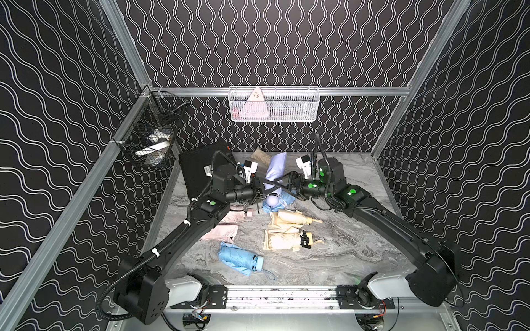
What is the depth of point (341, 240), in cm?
89.9
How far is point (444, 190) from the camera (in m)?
0.769
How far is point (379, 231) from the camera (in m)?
0.575
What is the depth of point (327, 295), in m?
0.774
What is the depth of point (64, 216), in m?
0.539
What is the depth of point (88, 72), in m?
0.633
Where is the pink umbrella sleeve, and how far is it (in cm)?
(227, 232), 87.3 cm
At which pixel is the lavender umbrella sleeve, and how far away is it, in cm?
(277, 165), 74.2 cm
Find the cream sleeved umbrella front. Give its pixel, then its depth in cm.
(284, 218), 92.3 cm
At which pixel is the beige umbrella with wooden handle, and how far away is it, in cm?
(275, 239), 85.8 cm
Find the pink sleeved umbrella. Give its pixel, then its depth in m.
(232, 216), 0.927 m
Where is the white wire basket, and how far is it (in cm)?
(294, 108), 97.0 cm
